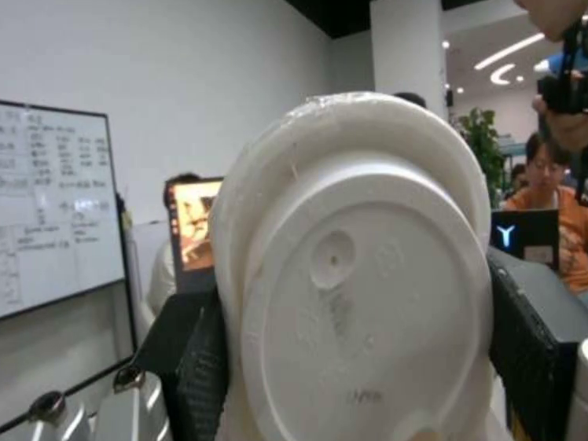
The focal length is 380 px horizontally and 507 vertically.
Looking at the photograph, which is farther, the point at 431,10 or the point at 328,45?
the point at 328,45

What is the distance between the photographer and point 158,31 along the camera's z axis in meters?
3.63

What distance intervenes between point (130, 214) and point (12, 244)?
0.89m

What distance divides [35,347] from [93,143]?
1072 mm

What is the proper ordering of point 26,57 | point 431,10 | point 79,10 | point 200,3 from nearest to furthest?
1. point 26,57
2. point 79,10
3. point 200,3
4. point 431,10

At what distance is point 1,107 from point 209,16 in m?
2.50

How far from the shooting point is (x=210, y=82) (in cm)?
423.0

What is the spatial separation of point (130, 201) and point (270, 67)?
2925 millimetres

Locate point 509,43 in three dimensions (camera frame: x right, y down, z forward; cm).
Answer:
(317.2, -194.4, 548.5)

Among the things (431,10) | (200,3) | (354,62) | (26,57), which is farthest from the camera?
(354,62)

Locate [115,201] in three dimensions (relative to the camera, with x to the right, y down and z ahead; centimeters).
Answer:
(-129.4, -9.7, 287.3)

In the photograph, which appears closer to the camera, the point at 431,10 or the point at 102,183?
the point at 102,183

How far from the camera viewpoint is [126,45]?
10.781ft

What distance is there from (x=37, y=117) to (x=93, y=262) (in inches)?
29.49

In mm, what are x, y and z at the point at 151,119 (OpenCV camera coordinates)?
(-1237, -657, 3456)

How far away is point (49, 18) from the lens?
107.13 inches

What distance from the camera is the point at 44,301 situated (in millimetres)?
2331

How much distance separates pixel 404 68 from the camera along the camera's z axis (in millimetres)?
5427

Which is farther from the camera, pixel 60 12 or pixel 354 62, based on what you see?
pixel 354 62

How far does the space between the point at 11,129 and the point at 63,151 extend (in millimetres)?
302

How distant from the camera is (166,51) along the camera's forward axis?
12.123 feet

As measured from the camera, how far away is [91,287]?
104.20 inches

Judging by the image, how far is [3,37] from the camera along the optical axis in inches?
96.60
